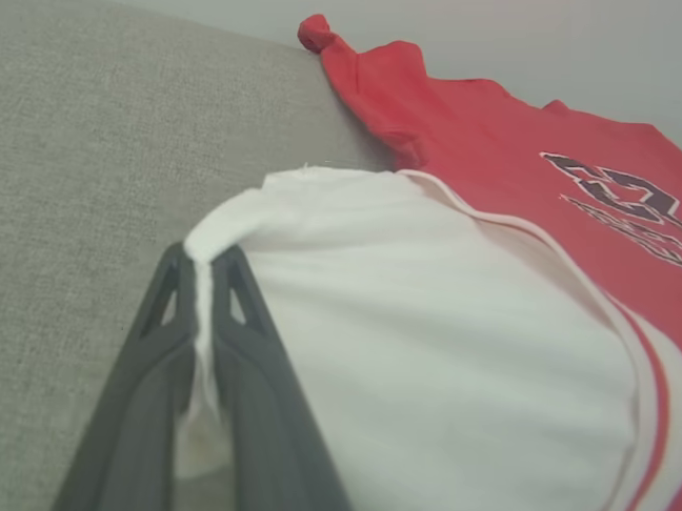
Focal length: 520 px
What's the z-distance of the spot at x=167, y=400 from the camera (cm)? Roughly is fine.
7 cm

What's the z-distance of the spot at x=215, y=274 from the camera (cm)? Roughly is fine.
9 cm

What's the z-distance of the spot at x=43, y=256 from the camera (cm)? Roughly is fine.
17 cm

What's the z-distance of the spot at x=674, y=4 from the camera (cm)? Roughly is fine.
58 cm

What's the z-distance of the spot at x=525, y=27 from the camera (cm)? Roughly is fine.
57 cm

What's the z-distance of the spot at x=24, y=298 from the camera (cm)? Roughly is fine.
16 cm

